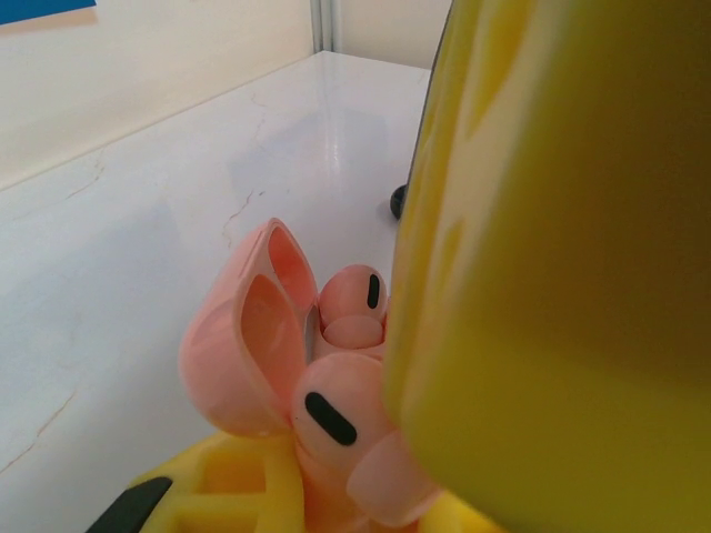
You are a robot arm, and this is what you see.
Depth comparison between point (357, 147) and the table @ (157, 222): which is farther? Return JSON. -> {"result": "point (357, 147)"}
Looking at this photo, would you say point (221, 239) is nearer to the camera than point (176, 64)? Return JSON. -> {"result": true}
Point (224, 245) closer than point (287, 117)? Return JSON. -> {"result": true}
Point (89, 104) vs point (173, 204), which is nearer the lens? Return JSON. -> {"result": "point (173, 204)"}
